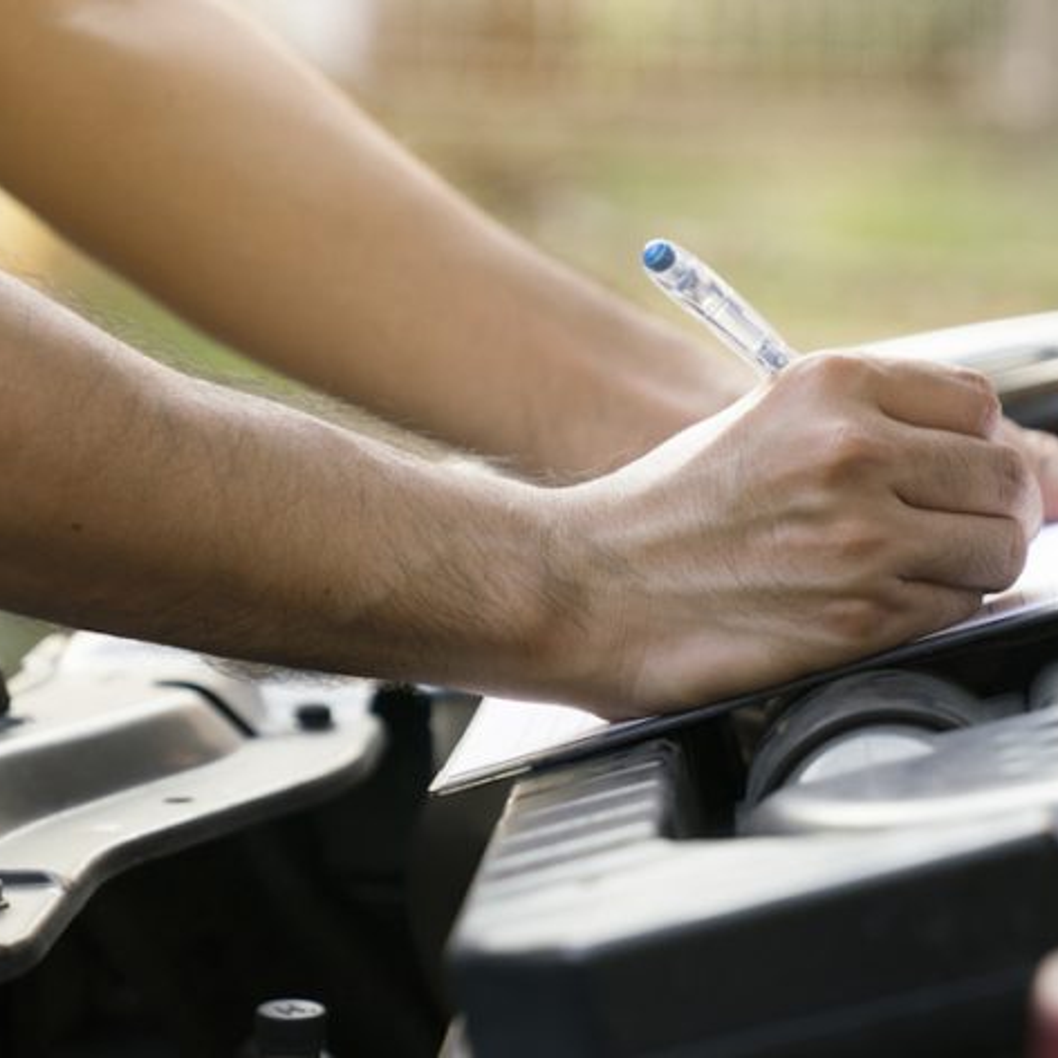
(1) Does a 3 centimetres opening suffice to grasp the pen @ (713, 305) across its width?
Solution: yep
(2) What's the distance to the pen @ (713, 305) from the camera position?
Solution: ~37.1 inches
